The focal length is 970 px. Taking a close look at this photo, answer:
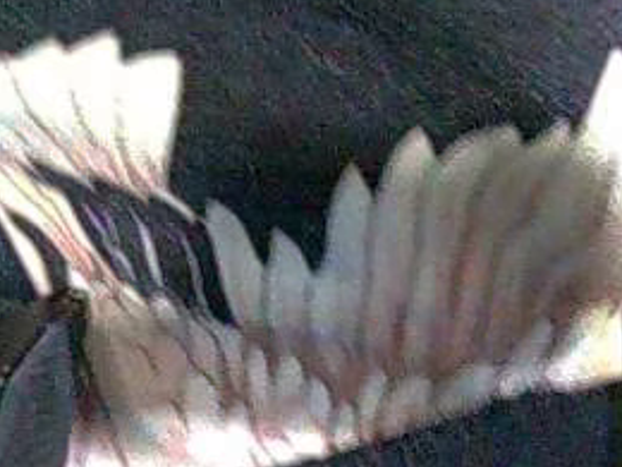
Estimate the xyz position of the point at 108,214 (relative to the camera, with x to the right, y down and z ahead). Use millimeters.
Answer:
(-23, -2, 108)

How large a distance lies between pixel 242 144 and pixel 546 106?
1.22 inches

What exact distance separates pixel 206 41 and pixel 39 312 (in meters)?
0.032

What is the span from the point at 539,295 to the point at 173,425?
0.044 metres

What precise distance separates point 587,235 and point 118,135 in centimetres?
5.1

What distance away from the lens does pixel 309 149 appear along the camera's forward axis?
0.100m

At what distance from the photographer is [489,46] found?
9.6 centimetres

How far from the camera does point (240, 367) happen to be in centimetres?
11.2

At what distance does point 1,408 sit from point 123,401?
3.2 centimetres

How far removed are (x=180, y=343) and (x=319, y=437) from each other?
19 mm

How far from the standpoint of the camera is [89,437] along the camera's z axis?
0.373 feet

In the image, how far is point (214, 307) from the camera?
110 mm

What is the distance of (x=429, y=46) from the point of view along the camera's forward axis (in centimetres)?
9.6

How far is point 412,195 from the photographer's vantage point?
10.1 cm

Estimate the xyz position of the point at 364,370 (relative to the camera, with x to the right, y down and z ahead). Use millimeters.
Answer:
(6, 15, 111)

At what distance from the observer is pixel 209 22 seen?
9.3 cm

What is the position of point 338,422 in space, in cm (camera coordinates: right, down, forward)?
(0.3, 2.2, 11.3)

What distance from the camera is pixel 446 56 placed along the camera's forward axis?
0.096 m
